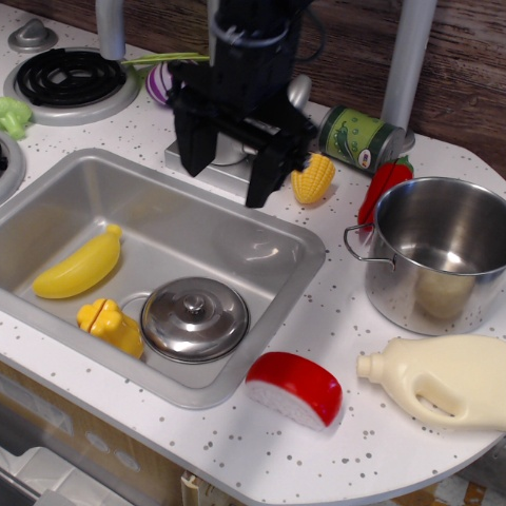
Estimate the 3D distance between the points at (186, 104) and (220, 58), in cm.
4.6
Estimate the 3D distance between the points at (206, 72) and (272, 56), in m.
0.053
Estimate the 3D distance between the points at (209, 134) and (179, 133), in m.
0.024
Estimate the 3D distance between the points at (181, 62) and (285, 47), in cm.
6.8
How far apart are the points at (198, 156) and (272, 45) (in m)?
0.107
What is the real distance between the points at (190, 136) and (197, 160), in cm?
2.7
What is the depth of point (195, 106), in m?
0.388
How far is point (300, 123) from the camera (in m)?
0.357
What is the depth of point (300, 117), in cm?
36.1
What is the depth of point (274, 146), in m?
0.365
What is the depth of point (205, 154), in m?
0.422
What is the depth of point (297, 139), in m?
0.373
